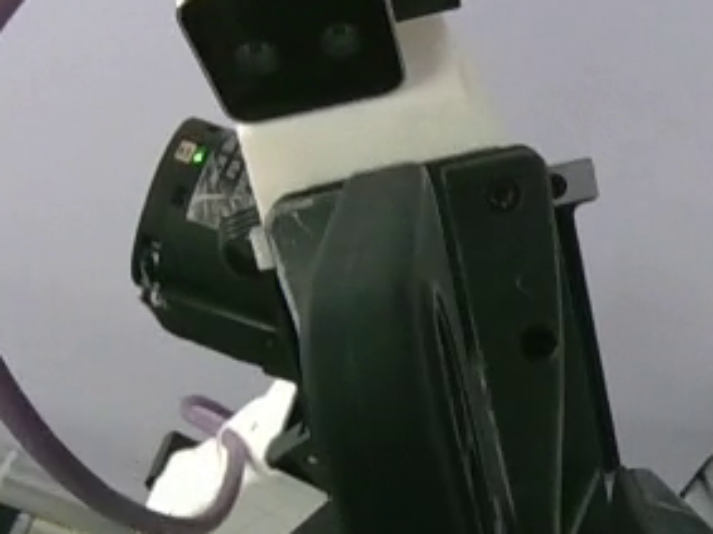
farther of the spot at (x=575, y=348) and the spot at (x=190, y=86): the spot at (x=190, y=86)
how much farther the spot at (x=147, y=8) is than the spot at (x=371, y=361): 606 millimeters
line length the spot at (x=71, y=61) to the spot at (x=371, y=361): 667 millimeters
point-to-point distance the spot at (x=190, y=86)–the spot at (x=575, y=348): 540 millimeters
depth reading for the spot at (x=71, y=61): 722 millimeters
